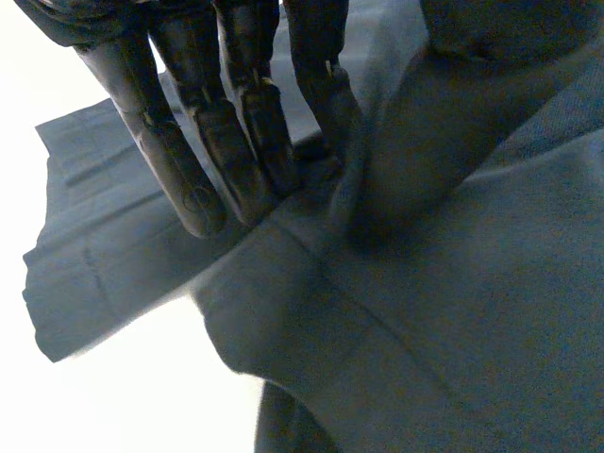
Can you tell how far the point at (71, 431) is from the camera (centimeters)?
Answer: The camera is 24.3 cm from the point at (71, 431).
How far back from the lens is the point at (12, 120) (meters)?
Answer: It's 0.491 m away.
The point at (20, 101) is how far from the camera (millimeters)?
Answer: Somewhere near 525 mm.
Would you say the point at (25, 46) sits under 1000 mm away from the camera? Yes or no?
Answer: yes
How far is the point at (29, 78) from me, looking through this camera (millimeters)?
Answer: It's roughly 555 mm from the lens.
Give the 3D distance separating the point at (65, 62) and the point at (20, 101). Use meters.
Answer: roughly 0.103 m
